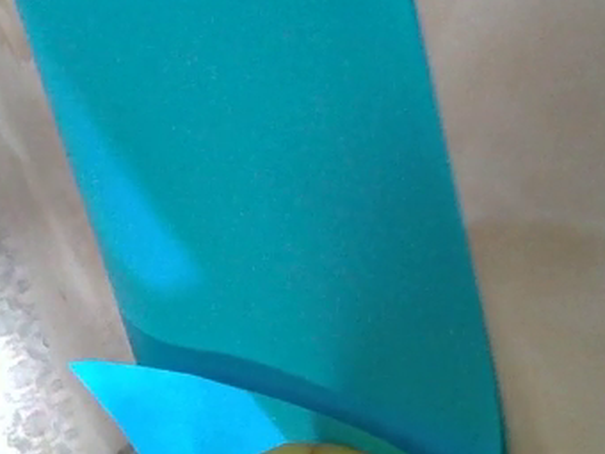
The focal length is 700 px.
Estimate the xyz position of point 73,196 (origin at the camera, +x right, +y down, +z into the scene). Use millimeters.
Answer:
(-49, -7, 151)

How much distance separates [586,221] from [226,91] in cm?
5.0

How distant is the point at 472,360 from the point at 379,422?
0.074 feet

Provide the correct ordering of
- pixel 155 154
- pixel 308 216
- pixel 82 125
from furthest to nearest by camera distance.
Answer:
pixel 82 125 → pixel 155 154 → pixel 308 216

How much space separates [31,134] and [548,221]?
0.445 ft

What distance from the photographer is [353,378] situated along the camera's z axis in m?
0.088

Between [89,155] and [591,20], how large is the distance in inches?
4.22

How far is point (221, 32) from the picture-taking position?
8.4 centimetres

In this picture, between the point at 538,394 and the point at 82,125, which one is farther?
the point at 82,125

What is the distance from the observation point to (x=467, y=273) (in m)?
0.065

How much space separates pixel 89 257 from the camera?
15.8cm

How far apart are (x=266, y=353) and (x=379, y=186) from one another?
4.4 cm

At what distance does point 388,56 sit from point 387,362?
0.036 meters

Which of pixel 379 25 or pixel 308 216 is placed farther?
pixel 308 216

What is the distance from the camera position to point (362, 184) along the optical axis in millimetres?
74

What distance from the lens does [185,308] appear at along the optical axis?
0.124 meters

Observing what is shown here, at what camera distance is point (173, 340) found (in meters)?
0.134

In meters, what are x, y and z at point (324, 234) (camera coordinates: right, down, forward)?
(0.003, 0.001, 0.083)

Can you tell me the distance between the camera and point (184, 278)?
0.392 feet

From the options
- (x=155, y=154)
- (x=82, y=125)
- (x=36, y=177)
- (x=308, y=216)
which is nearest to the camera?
(x=308, y=216)

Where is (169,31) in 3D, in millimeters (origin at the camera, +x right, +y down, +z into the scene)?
(-18, -27, 95)

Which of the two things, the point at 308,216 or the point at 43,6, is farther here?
the point at 43,6

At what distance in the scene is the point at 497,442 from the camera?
0.070m
